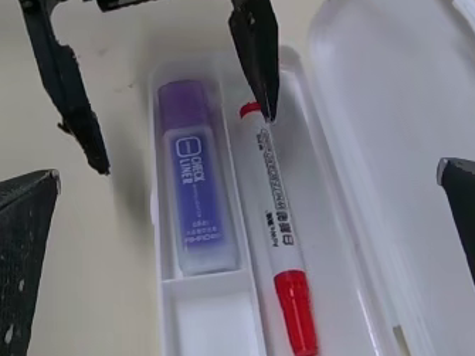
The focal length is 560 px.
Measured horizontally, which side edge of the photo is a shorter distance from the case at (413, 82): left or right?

Right.

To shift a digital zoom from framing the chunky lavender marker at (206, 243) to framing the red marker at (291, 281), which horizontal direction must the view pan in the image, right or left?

Right.

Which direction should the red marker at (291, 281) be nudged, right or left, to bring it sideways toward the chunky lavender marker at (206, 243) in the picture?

Left.

